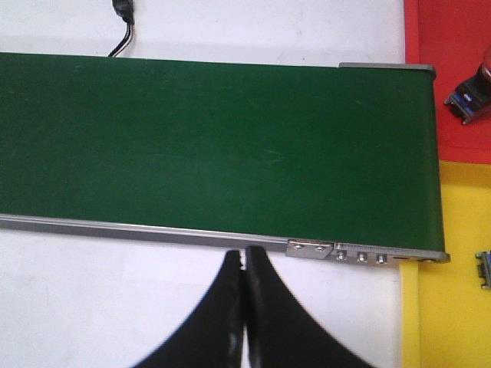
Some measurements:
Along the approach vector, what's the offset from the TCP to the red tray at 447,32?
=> The red tray at 447,32: 34.3 centimeters.
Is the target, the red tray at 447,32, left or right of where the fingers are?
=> Right, judging by the image.
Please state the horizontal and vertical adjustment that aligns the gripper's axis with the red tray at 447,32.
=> The gripper should go 21.5 centimeters to the right and 7.1 centimeters up.
